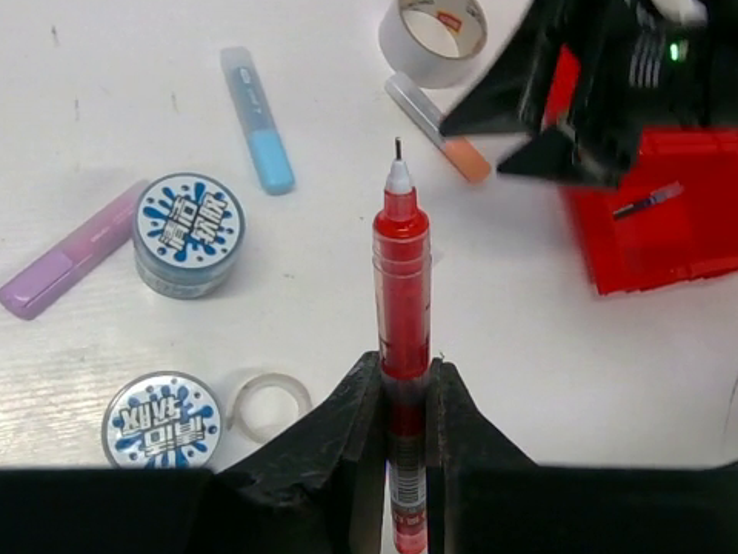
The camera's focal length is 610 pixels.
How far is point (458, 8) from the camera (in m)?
0.541
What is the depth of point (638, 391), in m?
0.569
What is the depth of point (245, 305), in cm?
43.2
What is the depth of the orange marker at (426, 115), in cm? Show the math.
Physical size ≈ 11.9 cm
Endpoints: (391, 77), (484, 179)
Apparent size = √((484 - 391)² + (179 - 77)²) = 138 px
Distance = focal length × physical size / apparent size = 610 × 11.9 / 138 = 52.6 cm
